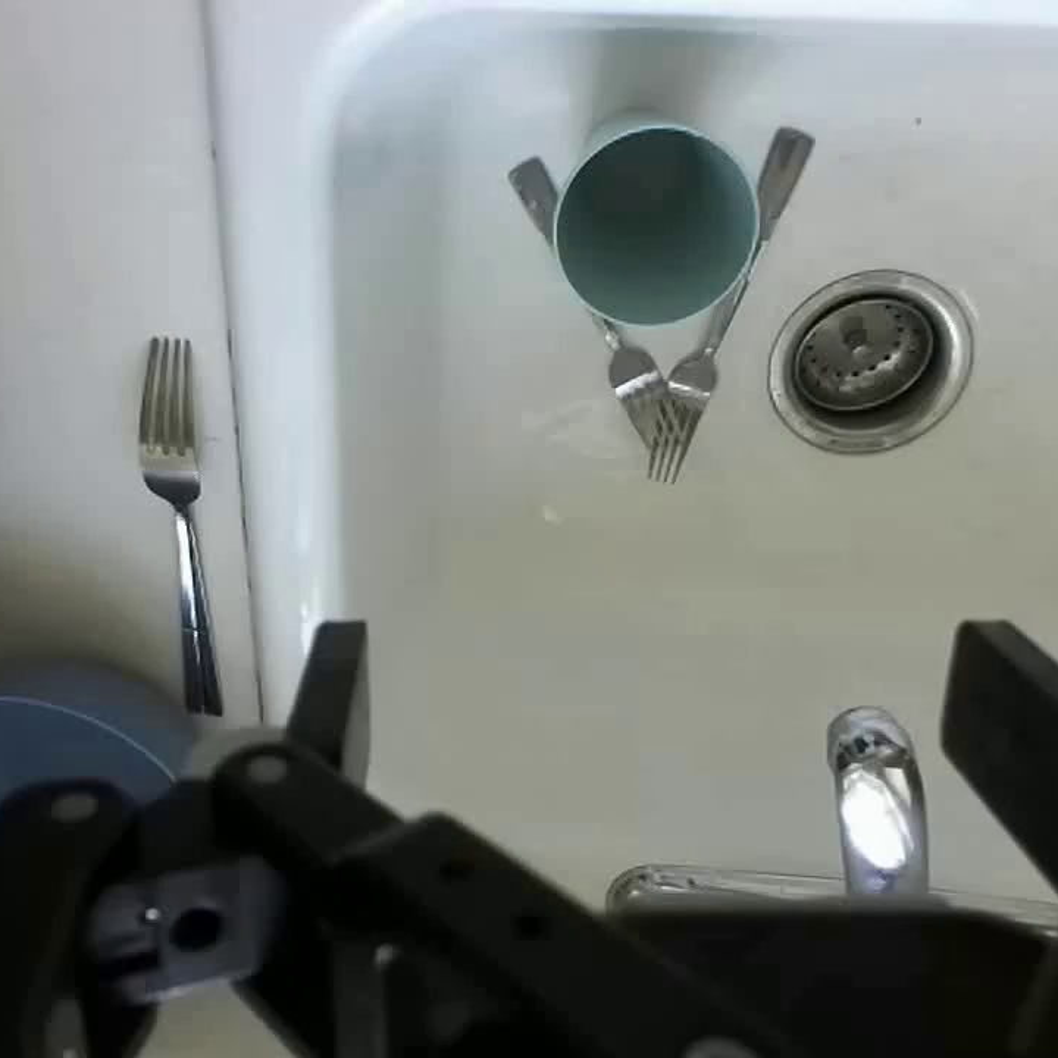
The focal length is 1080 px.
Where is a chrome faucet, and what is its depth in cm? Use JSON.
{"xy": [879, 807], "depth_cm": 34.0}
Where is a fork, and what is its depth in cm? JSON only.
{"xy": [180, 498], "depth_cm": 49.3}
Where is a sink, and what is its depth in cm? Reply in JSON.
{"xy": [509, 587], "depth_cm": 68.3}
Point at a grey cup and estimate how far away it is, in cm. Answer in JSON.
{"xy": [659, 222], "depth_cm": 55.8}
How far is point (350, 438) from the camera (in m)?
0.503
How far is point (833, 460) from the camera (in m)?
0.652
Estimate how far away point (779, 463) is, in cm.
65.4
